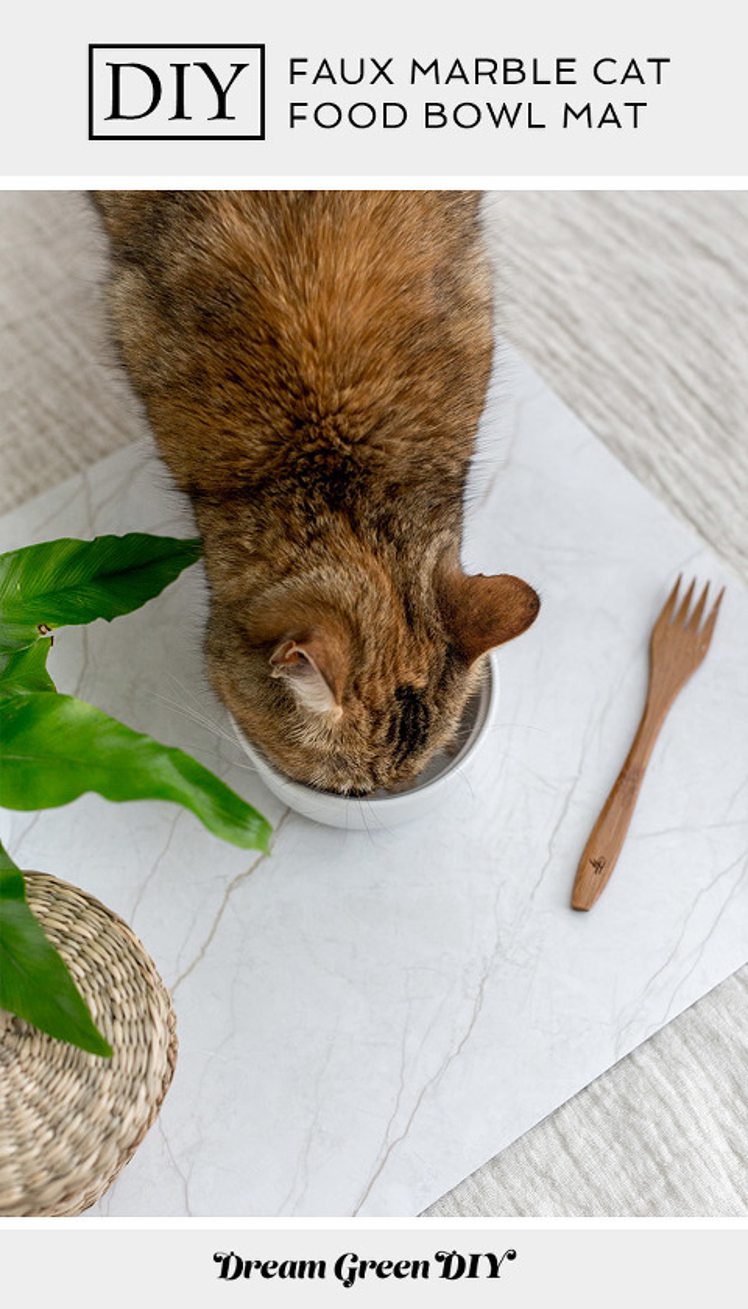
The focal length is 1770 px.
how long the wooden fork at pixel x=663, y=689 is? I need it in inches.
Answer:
6.6 in
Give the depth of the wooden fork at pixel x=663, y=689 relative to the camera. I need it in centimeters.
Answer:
86.3 cm
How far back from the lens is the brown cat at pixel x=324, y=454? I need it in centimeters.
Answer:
77.6 cm
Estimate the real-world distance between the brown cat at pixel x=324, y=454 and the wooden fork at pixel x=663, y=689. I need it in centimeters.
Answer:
21.2 cm
